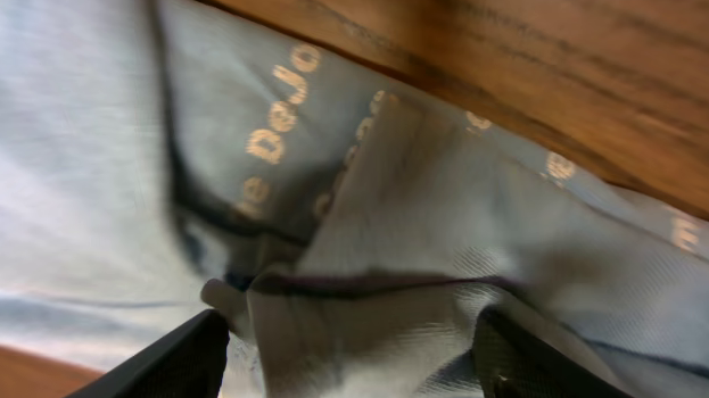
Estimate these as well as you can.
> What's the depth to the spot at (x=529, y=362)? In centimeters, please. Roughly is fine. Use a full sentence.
The spot at (x=529, y=362) sits 7 cm from the camera.
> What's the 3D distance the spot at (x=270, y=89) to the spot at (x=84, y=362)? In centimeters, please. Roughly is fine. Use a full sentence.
Between the spot at (x=270, y=89) and the spot at (x=84, y=362), the distance is 16 cm.
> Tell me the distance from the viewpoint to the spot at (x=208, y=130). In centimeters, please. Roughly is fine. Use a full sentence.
Looking through the camera, the spot at (x=208, y=130) is about 10 cm away.
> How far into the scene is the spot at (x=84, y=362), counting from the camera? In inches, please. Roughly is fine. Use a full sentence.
The camera sees the spot at (x=84, y=362) at a depth of 6 in.
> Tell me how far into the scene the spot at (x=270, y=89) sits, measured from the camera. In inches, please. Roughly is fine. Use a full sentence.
The estimated depth of the spot at (x=270, y=89) from the camera is 4 in.
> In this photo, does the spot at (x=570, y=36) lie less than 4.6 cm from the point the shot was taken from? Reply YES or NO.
NO
